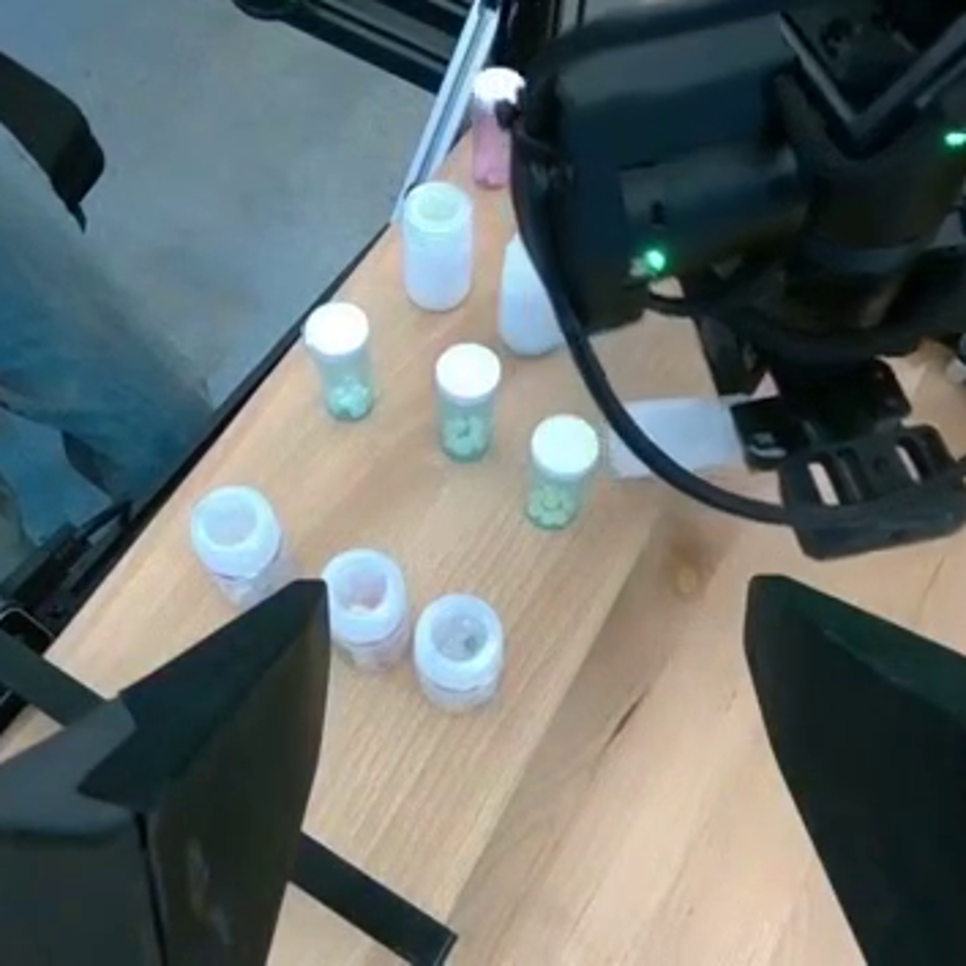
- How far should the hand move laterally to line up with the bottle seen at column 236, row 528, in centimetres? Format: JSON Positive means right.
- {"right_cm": -11.0}
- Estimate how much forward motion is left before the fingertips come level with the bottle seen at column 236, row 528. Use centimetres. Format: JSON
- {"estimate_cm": 22.1}
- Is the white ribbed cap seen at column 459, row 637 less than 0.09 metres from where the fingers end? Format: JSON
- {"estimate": false}
